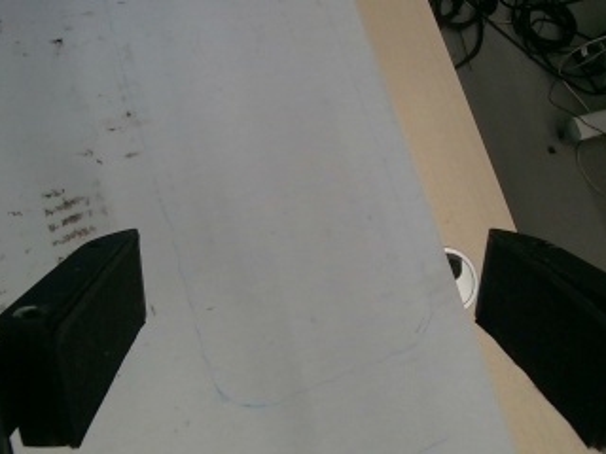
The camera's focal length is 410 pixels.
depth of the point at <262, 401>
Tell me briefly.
Its depth is about 0.28 m.
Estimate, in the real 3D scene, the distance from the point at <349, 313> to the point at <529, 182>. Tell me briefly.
It comes to 1.00 m.
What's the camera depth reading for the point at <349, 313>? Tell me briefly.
About 0.31 m.
